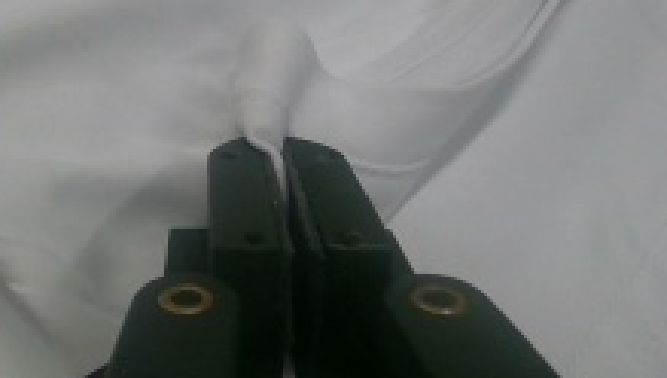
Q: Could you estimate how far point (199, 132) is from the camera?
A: The distance from the camera to point (199, 132) is 10.9 centimetres.
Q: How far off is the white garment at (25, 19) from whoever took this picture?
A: The camera is separated from the white garment at (25, 19) by 10.5 centimetres.
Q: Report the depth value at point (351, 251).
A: Point (351, 251) sits 7.7 centimetres from the camera.
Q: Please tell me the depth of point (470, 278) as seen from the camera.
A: Point (470, 278) lies at roughly 10.7 centimetres from the camera.
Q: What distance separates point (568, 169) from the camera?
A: The range from the camera to point (568, 169) is 13.3 centimetres.
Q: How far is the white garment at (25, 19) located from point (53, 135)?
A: distance from the white garment at (25, 19) to point (53, 135) is roughly 2.4 centimetres
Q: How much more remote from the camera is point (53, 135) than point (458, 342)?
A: Point (53, 135) sits deeper in the scene than point (458, 342), by 3.0 centimetres.
